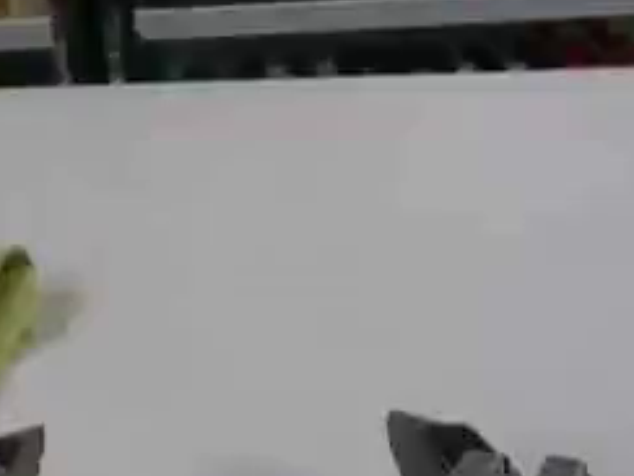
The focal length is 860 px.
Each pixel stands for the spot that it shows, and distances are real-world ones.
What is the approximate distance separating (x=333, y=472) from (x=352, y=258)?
0.477 feet

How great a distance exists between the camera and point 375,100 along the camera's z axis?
60.8 cm

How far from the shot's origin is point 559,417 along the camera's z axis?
0.318 metres

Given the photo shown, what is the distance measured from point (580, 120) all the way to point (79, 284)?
35.0 centimetres

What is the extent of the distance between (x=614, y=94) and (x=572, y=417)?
36.3 centimetres

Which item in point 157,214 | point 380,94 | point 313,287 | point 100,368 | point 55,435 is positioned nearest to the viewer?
point 55,435

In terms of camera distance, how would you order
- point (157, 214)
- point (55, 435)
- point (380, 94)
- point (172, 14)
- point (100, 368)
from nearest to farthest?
point (55, 435)
point (100, 368)
point (157, 214)
point (380, 94)
point (172, 14)

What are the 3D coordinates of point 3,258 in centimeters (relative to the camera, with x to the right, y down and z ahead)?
(-14.5, 1.0, 38.4)

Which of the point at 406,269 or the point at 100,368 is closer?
the point at 100,368

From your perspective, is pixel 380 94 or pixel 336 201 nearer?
pixel 336 201

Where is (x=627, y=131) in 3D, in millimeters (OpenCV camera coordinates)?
(189, -65, 562)

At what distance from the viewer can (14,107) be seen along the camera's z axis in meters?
0.601

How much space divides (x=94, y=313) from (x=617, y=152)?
330mm

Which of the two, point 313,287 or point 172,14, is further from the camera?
point 172,14

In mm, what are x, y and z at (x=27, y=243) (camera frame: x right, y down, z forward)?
(-147, 3, 422)

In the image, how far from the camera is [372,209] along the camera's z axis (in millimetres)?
465

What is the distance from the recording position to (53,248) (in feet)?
1.378

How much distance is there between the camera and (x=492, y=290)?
394 millimetres

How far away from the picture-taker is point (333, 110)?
592 millimetres

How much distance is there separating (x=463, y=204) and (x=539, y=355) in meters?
0.134

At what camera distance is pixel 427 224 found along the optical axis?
0.447 m

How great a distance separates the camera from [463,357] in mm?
349

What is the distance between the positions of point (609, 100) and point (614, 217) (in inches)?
7.10
